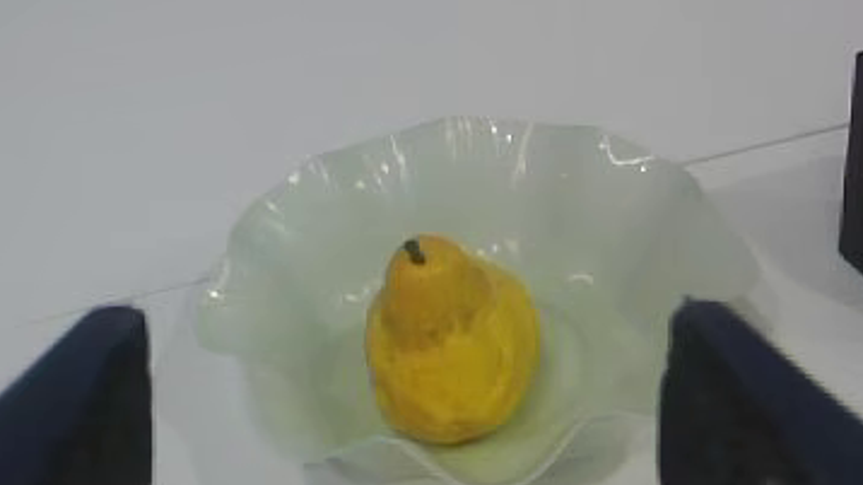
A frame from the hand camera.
- lateral offset of the yellow pear from the gripper fingers?
- Best guess: 2.2cm to the right.
- The yellow pear: how far in front of the fingers, along the direction the hand points?
- Looks like 27.0cm.
